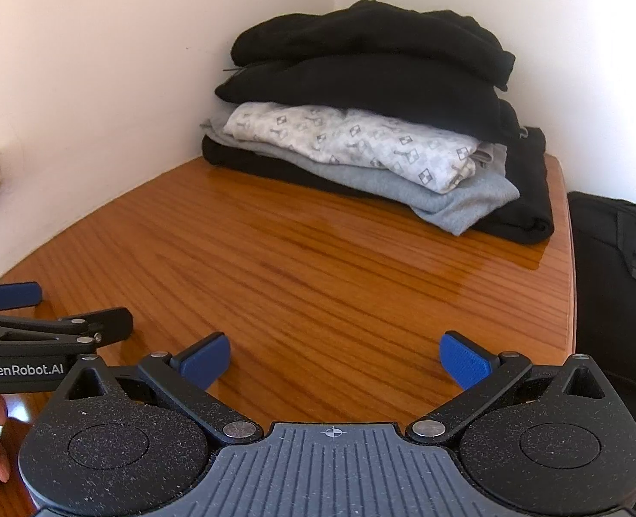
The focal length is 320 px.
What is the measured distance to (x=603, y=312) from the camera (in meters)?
0.311

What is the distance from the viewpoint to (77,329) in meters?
0.120

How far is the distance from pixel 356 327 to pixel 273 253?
0.276 feet

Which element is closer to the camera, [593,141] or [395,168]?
[395,168]

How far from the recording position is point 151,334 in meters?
0.171

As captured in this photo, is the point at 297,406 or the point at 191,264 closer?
the point at 297,406

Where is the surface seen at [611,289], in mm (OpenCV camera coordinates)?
(410, 40, 312)

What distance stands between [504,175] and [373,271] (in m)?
0.151

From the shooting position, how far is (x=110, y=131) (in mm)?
270

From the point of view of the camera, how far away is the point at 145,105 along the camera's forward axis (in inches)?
11.46

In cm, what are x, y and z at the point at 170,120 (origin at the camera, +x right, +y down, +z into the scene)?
(-17.4, -16.1, 32.5)

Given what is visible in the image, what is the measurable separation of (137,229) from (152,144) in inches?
4.92

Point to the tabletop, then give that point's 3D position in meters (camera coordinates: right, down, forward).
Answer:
(328,273), at (0.007, 0.010, 0.205)

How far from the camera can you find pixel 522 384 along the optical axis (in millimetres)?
72

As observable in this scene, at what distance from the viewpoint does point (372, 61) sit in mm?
248

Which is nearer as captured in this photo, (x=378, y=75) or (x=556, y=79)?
(x=378, y=75)

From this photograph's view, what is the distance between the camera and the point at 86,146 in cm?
25.3

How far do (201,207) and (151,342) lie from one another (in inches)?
5.80
